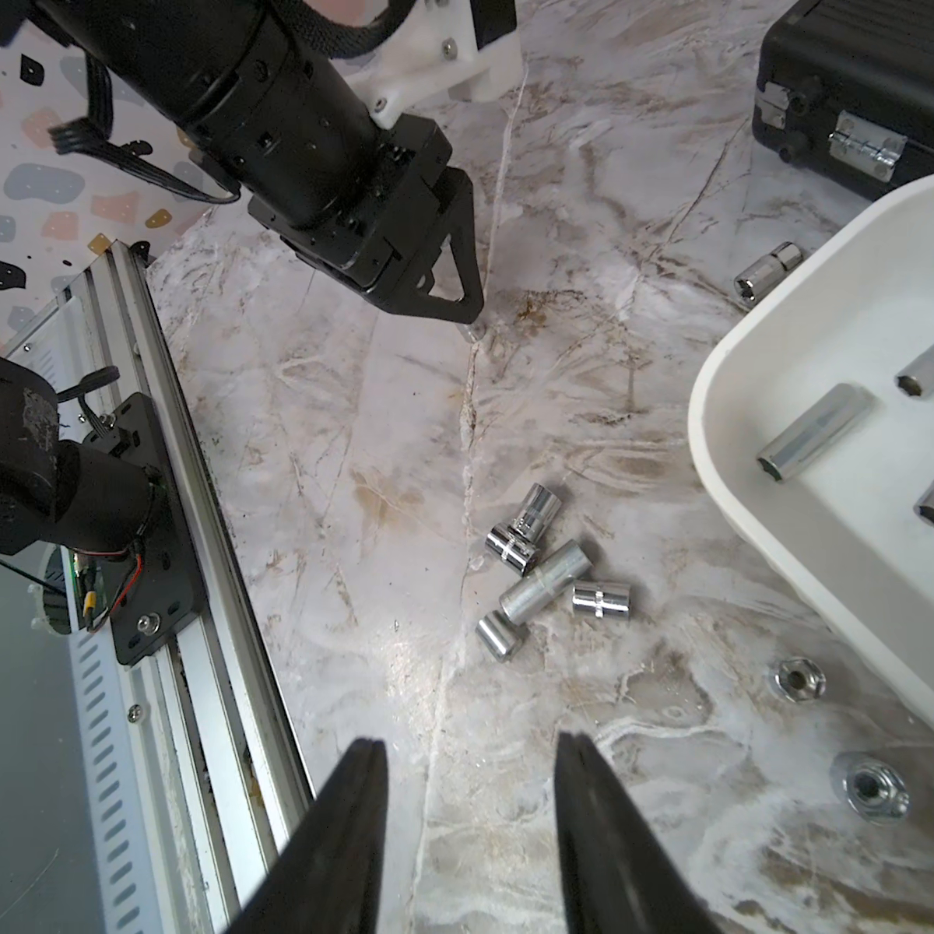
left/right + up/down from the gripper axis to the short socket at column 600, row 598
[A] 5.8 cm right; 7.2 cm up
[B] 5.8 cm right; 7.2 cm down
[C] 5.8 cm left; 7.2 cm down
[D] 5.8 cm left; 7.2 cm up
B
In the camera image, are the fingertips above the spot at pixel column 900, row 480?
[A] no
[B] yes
A
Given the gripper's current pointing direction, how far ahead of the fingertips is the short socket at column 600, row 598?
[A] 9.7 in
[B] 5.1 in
B
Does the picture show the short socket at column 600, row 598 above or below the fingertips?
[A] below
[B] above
B
